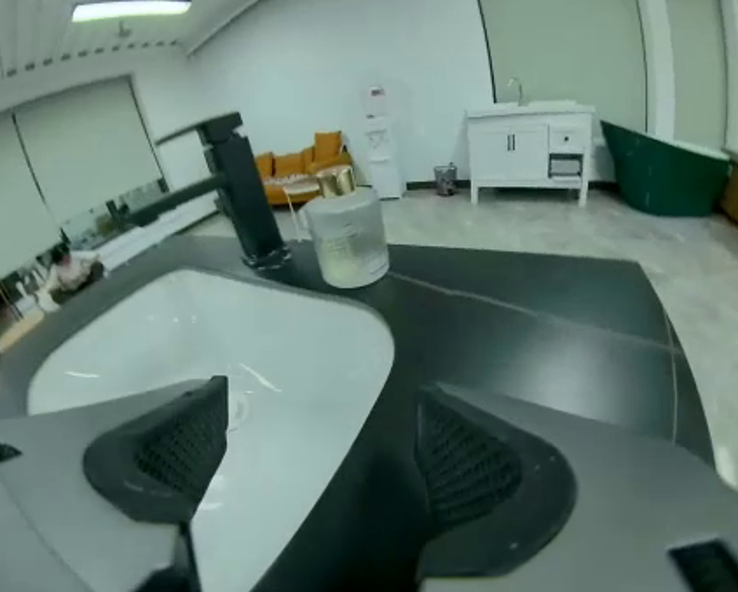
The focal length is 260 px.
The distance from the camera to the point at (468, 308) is 0.215 m.
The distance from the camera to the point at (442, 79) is 2.118 m.
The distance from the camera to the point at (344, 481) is 0.129 m.
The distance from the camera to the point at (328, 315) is 0.253 m.
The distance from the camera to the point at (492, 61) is 1.879 m.
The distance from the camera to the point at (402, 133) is 2.618 m.
